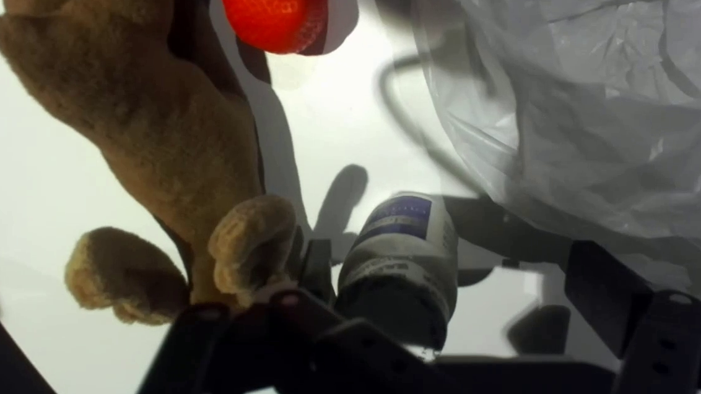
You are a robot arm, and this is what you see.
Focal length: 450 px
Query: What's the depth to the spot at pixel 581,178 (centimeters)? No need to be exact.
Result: Its depth is about 13 centimeters.
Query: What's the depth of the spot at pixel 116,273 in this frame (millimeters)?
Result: The spot at pixel 116,273 sits about 171 millimeters away.
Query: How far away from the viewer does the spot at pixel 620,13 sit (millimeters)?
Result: 175 millimeters, roughly.
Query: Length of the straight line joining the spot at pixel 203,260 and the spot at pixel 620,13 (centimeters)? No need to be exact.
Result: Roughly 20 centimeters in a straight line.
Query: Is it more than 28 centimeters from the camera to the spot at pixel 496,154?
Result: No
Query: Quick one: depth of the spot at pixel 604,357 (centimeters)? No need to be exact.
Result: Depth: 23 centimeters.
